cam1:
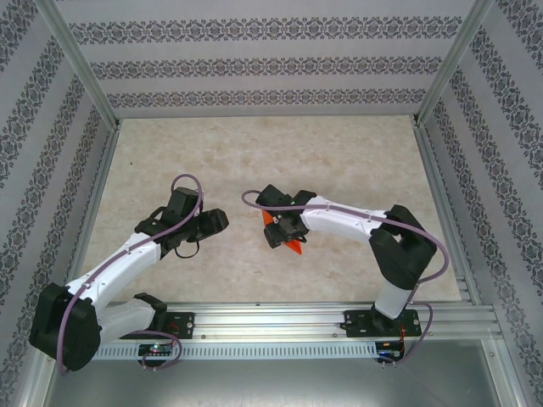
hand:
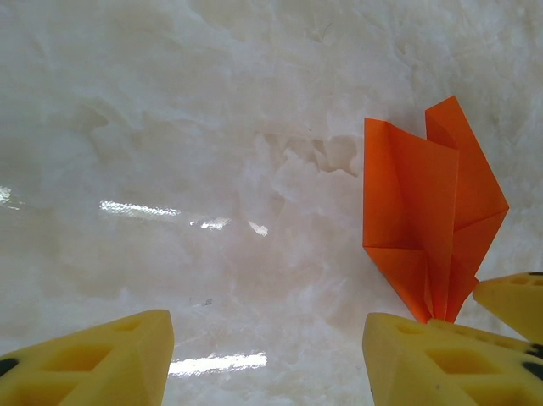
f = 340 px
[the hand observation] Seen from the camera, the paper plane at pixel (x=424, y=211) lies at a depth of 25.1 cm.
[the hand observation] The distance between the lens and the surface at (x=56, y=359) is 6.6 cm.
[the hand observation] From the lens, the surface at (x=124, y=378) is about 6.5 cm away.
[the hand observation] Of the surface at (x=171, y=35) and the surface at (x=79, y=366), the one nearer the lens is the surface at (x=79, y=366).
